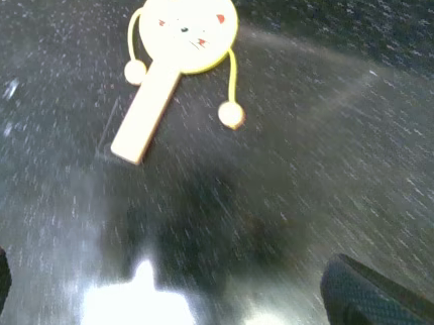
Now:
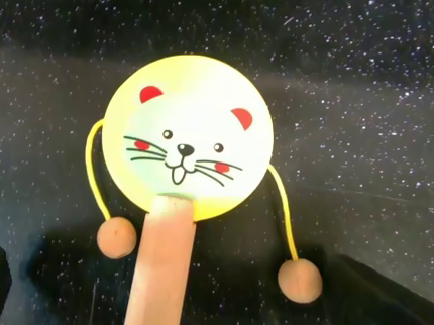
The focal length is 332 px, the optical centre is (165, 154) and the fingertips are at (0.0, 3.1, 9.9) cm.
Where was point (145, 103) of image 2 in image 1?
[169, 0]
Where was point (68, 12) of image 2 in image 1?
out of view
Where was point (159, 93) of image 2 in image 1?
out of view
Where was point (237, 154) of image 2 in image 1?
[211, 36]
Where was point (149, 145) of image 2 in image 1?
[166, 24]
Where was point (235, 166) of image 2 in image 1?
[208, 42]
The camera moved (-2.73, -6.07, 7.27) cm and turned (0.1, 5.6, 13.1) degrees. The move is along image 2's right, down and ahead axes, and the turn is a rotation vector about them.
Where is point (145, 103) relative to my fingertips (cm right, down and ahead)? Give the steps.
Same point in image 1: (169, 0)
Lens distortion: small
With the camera's turn undone = (169, 0) rotated by (-0.1, -5.6, -13.1) degrees = (101, 6)
Disparity in y = 6 - 103 = -97 px
Pixels from centre = 6 - 154 = -148 px
Depth = (focal length · move down - pixels from centre · move ahead) / disparity = (332 · (-6.07) - (-148) · 7.27) / (-97) = (-2015.24 - (-1075.96)) / (-97) = -939.28 / (-97) = 9.7 cm
Right of the camera = (x - centre x) · depth / focal length = (145 - 165) · 9.7 / 332 = -0.6 cm
Down from the camera = (y - centre y) · depth / focal length = (103 - 154) · 9.7 / 332 = -1.5 cm
Offset = (right, down, depth) - fingertips = (-0.6, -1.5, 9.7) - (0.0, 3.1, 9.9) = (-0.6, -4.6, -0.2) cm
Between the fingers? no
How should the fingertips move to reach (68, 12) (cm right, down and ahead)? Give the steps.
Same point in image 1: out of view, so can't triangulate
Depth by eye ≈ 11.1 cm
Right of the camera = (x - centre x) · depth / focal length = (68 - 165) · 11.1 / 332 = -3.2 cm
Down from the camera = (y - centre y) · depth / focal length = (12 - 154) · 11.1 / 332 = -4.7 cm
Offset = (right, down, depth) - fingertips = (-3.2, -4.7, 11.1) - (0.0, 3.1, 9.9) = (-3.2, -7.8, 1.2) cm
Between the fingers? no
